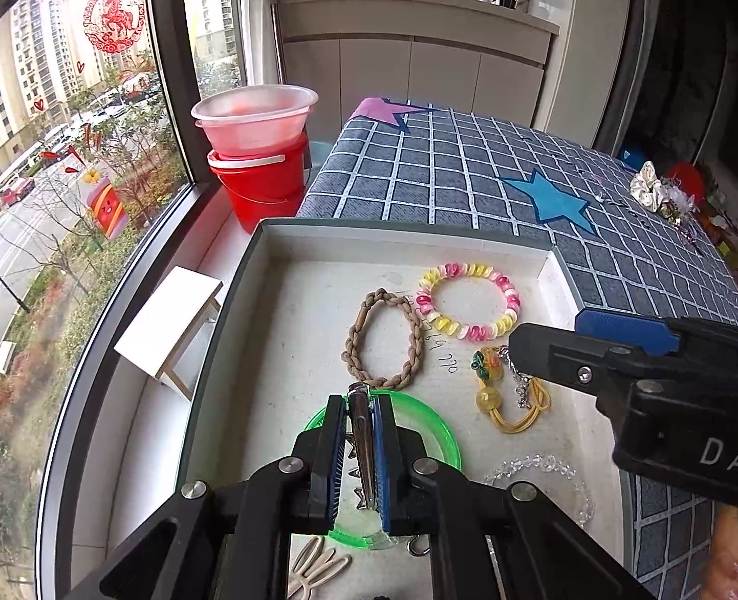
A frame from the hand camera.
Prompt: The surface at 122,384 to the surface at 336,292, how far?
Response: 0.774m

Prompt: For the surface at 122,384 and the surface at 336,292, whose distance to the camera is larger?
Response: the surface at 122,384

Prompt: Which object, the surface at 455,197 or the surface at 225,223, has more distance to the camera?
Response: the surface at 225,223

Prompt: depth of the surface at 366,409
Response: 0.113m

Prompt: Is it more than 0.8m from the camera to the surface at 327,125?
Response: yes

